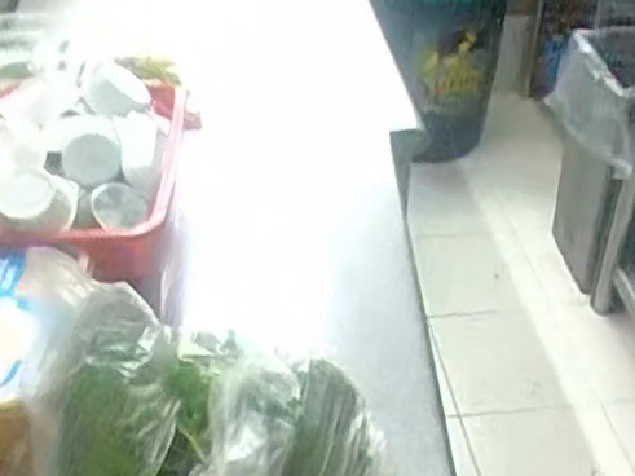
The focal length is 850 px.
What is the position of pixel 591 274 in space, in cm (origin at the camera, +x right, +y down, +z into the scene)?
(60.4, 8.1, 188.9)

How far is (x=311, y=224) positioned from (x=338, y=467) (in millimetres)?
726

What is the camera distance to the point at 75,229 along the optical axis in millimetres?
764

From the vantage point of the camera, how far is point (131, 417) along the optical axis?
55.4 centimetres

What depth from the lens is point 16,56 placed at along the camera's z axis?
3.830ft

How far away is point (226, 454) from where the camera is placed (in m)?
0.551

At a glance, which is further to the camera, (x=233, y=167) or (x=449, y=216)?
(x=449, y=216)

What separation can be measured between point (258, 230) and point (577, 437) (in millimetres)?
695

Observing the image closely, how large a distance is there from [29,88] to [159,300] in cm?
27.4

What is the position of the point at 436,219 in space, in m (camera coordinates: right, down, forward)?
(0.302, -0.048, 2.174)

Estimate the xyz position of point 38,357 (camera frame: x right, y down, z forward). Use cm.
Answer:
(-19.9, 8.5, 60.4)

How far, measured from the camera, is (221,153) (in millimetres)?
1428

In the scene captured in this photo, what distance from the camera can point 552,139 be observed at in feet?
7.111

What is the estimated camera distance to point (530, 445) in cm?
154.0

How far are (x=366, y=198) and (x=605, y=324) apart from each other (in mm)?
941

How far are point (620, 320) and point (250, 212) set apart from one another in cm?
85.7

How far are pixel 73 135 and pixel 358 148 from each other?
15.15 inches

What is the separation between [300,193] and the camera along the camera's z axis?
136.5cm

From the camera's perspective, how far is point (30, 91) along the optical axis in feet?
2.945

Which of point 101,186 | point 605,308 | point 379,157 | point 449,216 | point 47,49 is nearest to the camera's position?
point 101,186

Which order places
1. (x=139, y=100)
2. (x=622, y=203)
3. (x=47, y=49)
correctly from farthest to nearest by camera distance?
(x=622, y=203) → (x=47, y=49) → (x=139, y=100)

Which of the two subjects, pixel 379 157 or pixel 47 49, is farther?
pixel 47 49

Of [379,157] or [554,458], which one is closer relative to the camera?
[379,157]
